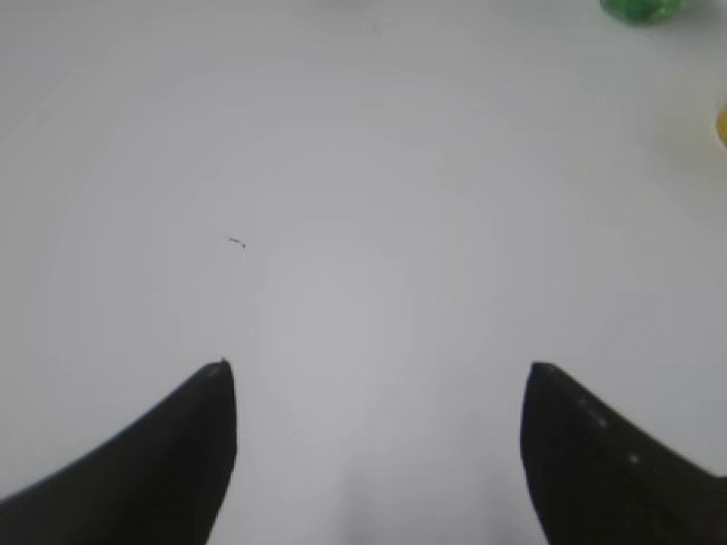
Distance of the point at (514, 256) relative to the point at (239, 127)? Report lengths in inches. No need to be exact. ~8 in.
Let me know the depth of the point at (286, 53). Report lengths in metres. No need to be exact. ~0.43 m.
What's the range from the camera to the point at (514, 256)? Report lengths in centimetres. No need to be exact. ~34 cm.
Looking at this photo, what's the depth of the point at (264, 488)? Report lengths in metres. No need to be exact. ~0.29 m.
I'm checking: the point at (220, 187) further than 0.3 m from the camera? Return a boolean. True
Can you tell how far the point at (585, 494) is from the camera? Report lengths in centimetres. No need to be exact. ~9 cm.
